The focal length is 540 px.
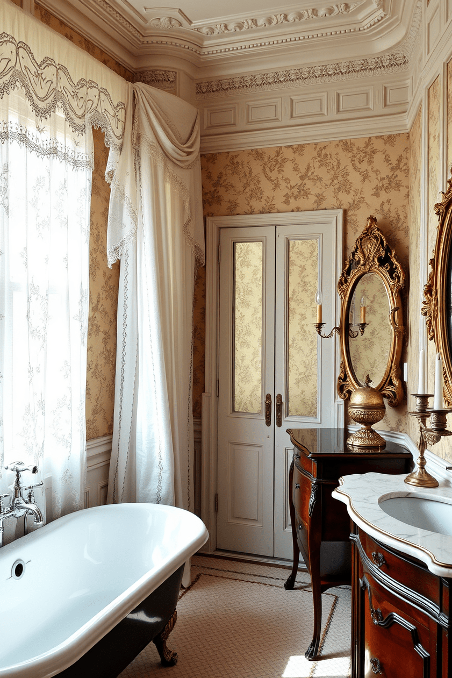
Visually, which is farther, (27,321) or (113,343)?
(113,343)

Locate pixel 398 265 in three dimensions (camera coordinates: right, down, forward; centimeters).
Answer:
(98, -42, 311)

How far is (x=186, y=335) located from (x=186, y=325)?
0.21 feet

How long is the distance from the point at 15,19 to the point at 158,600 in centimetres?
235

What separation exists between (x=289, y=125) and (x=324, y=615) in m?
2.86

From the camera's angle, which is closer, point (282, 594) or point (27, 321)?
point (27, 321)

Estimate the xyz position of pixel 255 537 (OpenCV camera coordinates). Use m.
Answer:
(0.19, 1.29, 3.50)

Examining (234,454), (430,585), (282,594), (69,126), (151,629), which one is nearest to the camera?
(430,585)

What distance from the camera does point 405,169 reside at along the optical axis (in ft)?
10.6

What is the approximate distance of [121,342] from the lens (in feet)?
9.97

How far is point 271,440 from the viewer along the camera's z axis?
3474 millimetres

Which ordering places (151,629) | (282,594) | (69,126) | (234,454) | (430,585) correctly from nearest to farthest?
(430,585)
(151,629)
(69,126)
(282,594)
(234,454)

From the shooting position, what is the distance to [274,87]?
137 inches

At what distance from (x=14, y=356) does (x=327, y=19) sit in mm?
2458

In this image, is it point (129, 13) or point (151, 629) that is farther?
point (129, 13)

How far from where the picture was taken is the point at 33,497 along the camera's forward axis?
7.26 feet

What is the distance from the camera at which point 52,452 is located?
2.49 m

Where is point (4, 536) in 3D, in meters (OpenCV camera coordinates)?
(-0.91, 0.81, 2.19)

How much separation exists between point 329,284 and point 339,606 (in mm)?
1836

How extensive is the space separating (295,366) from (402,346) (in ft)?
2.19

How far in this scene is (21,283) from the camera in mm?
2304

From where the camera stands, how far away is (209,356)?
11.8 feet

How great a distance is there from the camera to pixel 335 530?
2470 mm
